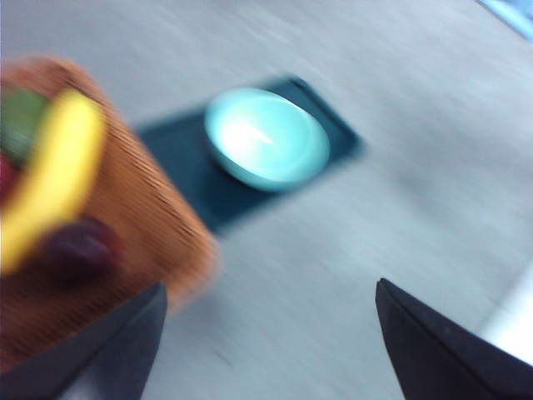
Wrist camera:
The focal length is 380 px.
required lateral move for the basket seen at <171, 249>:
left
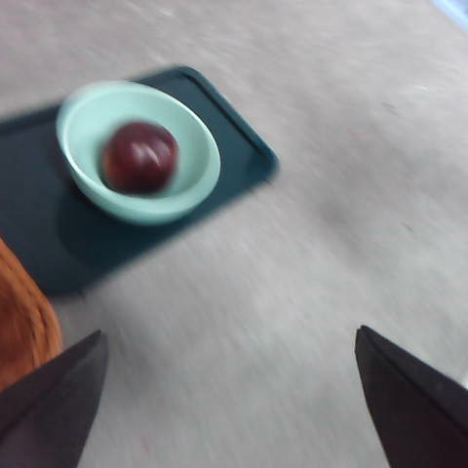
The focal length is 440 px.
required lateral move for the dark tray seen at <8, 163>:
left
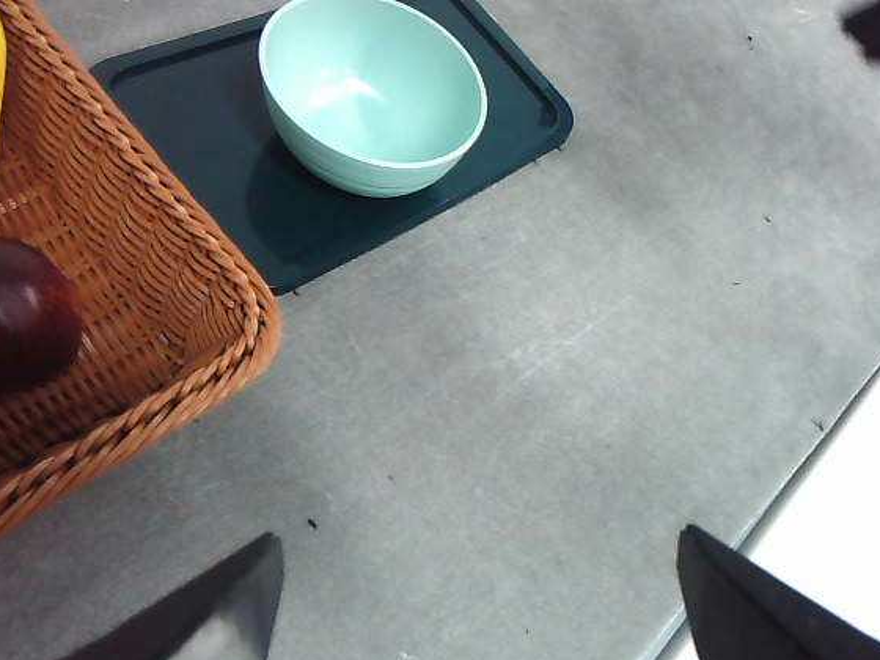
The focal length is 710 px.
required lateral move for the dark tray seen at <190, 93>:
left
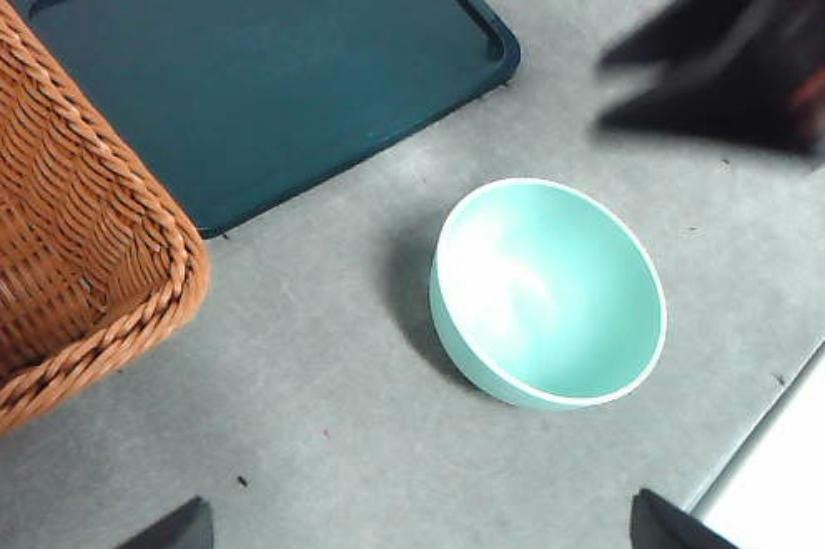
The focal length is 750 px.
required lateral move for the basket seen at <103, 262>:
left
